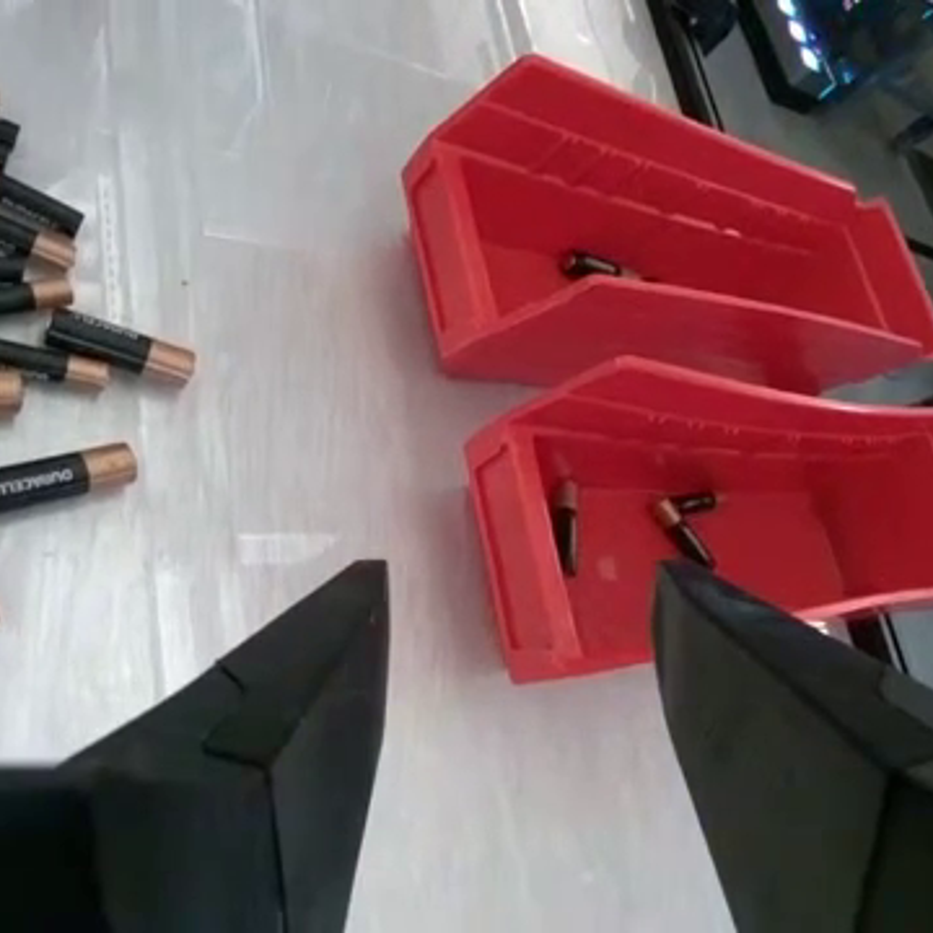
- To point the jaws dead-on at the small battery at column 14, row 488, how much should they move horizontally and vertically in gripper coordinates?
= left: 0.139 metres, then down: 0.039 metres
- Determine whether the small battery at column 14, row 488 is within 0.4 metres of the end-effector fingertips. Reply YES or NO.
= YES
